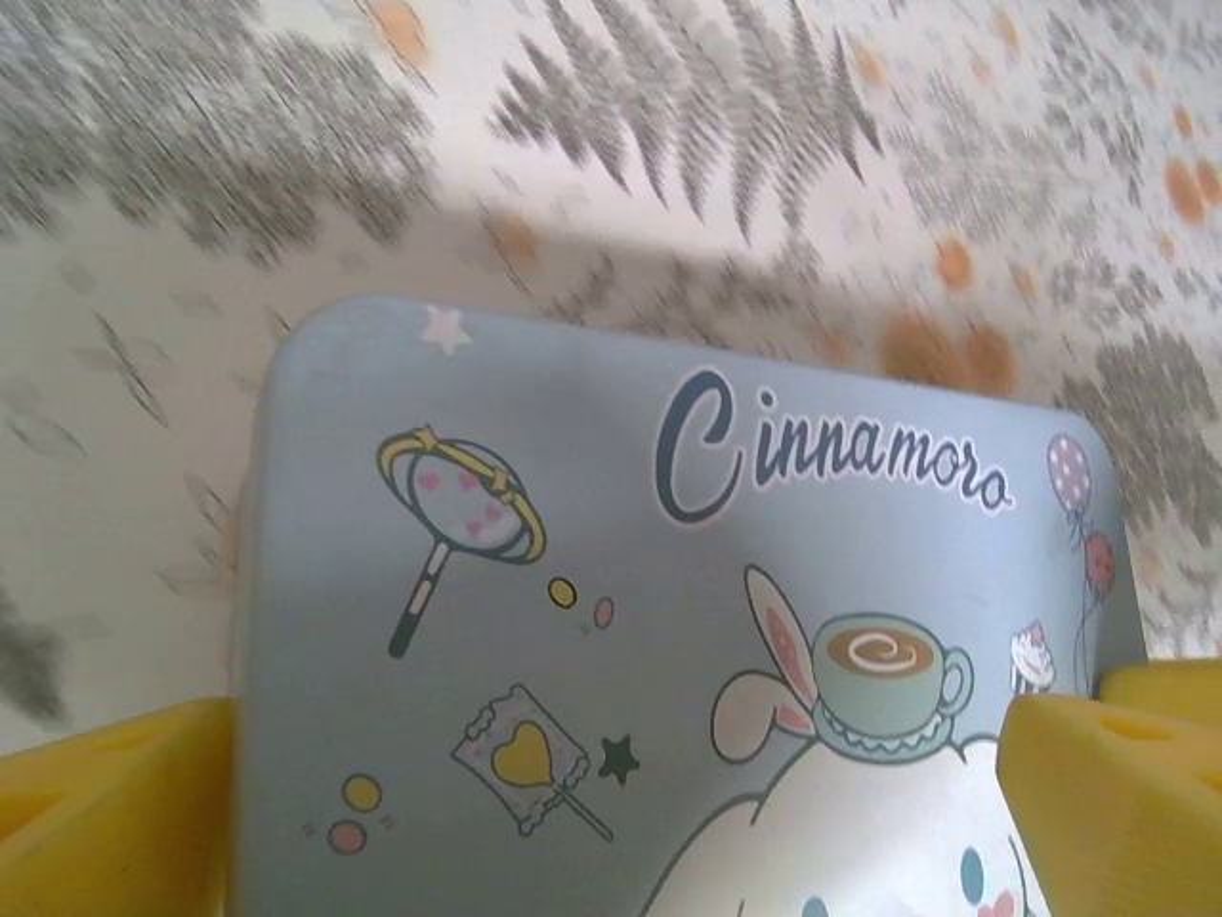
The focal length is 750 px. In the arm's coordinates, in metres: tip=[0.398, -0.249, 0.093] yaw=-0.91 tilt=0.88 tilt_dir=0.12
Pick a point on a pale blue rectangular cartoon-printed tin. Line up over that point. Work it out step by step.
Pale blue rectangular cartoon-printed tin: at (625, 625)
Where the gripper would land: (631, 731)
Error right in the picture ≈ -0.002 m
Error up in the picture ≈ 0.013 m
Picture right, in the arm's axes = (cos(yaw), sin(yaw)) = (cos(-0.91), sin(-0.91)) = (0.614, -0.790)
Picture up, in the arm's axes = (-sin(yaw), cos(yaw)) = (0.790, 0.614)
Move = error right · picture right + error up · picture up = -0.002 · (0.614, -0.790) + 0.013 · (0.790, 0.614) = (0.009, 0.010) m
Target = tip + move = (0.398, -0.249) + (0.009, 0.010) = (0.407, -0.239) m
Distance to move = √(0.009² + 0.010²) = 0.013 m
Lined up already (within 0.02 m)? 0.013 < 0.02, so yes
